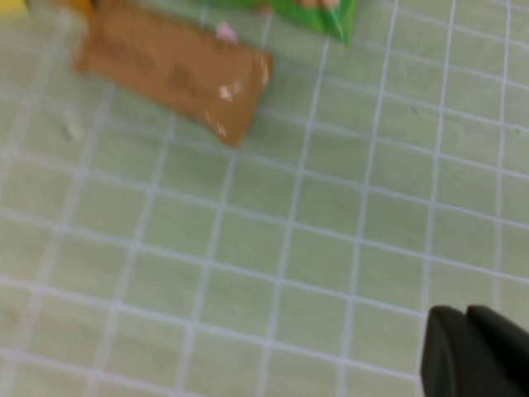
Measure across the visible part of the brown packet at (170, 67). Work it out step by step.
Actual size ≈ 5.4 cm
Endpoints: (155, 100), (192, 24)
Apparent size = √((192 - 155)² + (100 - 24)²) = 85 px
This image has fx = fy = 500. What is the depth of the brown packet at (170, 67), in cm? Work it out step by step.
Distance from the camera = focal length · actual size / apparent size = 500 · 5.4 / 85 = 31.8 cm
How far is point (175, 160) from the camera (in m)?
0.346
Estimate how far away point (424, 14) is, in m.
0.418
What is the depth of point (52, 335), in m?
0.300
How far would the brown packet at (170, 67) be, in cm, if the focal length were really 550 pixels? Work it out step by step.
Distance from the camera = focal length · actual size / apparent size = 550 · 5.4 / 85 = 34.9 cm
